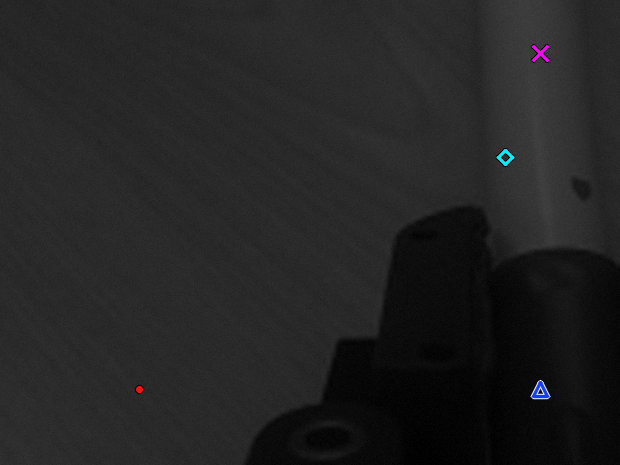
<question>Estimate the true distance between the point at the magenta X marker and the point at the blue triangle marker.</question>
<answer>approximately 0.045 metres</answer>
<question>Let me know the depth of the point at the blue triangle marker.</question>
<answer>approximately 0.085 metres</answer>
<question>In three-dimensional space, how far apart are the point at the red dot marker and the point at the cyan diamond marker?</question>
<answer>approximately 0.058 metres</answer>
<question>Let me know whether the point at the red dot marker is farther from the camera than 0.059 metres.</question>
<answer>yes</answer>
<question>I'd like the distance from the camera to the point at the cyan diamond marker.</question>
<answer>approximately 0.104 metres</answer>
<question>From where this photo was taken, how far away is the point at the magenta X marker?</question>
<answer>approximately 0.110 metres</answer>
